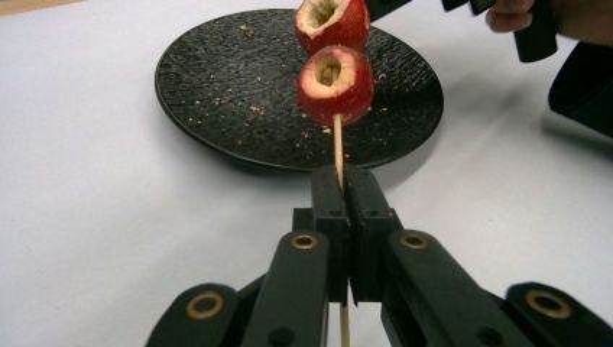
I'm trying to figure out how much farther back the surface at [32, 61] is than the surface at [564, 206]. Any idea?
about 4.9 cm
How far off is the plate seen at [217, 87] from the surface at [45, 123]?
about 11.4 cm
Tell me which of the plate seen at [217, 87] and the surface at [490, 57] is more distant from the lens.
the surface at [490, 57]
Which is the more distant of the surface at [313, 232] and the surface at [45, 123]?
the surface at [45, 123]
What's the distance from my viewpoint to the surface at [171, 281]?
about 14.5 cm
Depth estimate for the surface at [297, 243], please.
about 7.3 cm
